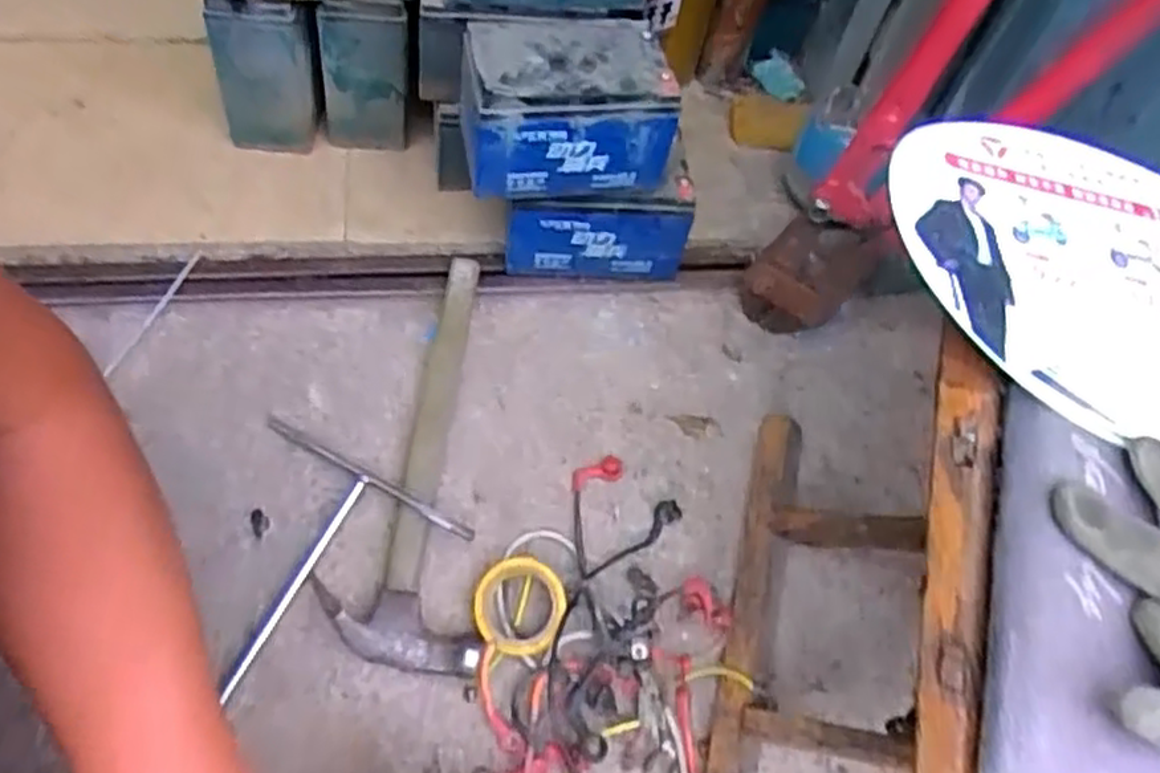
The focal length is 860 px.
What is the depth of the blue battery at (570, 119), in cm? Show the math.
Opposite edges: (459, 108), (680, 108)
True size ≈ 17.3 cm
Size in pixels = 680 - 459 = 221 px
Distance from the camera = focal length * true size / size in pixels = 860 * 17.3 / 221 = 67.3 cm
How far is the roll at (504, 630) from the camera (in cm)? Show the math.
Opposite edges: (519, 554), (519, 656)
True size ≈ 7.2 cm
Size in pixels = 656 - 554 = 102 px
Distance from the camera = focal length * true size / size in pixels = 860 * 7.2 / 102 = 60.7 cm
